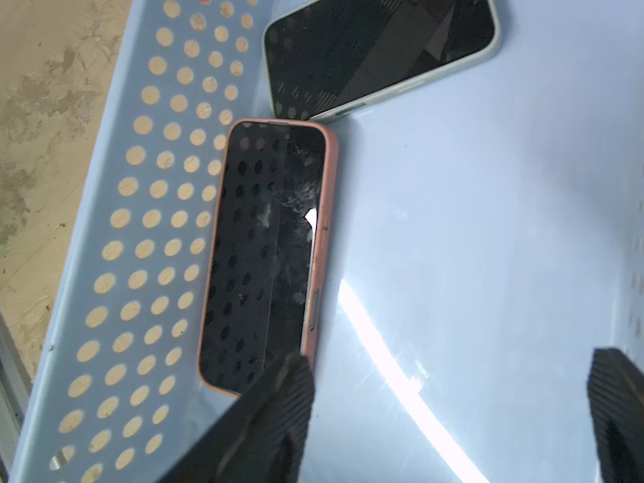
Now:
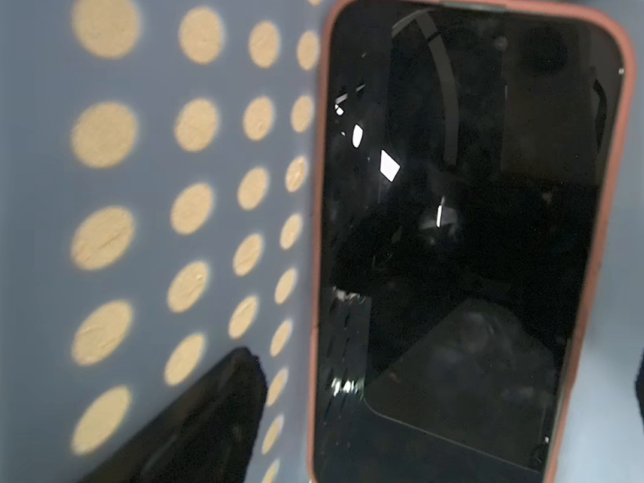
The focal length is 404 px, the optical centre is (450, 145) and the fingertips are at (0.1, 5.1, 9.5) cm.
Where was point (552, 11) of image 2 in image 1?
[303, 124]
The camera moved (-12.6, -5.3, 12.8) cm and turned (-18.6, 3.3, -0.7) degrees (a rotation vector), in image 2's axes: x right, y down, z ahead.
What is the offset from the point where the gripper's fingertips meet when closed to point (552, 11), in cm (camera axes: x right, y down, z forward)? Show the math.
Match in image 1: (303, 124)
Lens distortion: small
Without the rotation = (303, 124) rotated by (18.6, -3.3, 0.7) degrees = (265, -19)
Parallax in x = 265 - 552 = -287 px
Pixels from centre = 265 - 450 = -185 px
Depth = (focal length × move right - pixels from centre × move ahead) / parallax = (404 × (-12.6) - (-185) × 12.8) / (-287) = (-5090.4 - (-2368)) / (-287) = -2722.4 / (-287) = 9.5 cm
Right of the camera ≈ 2.4 cm
Down from the camera ≈ -2.9 cm
Offset = (right, down, depth) - fingertips = (2.4, -2.9, 9.5) - (0.1, 5.1, 9.5) = (2.3, -8.0, 0.0) cm
If I closed now, would that point be between the fingertips? no
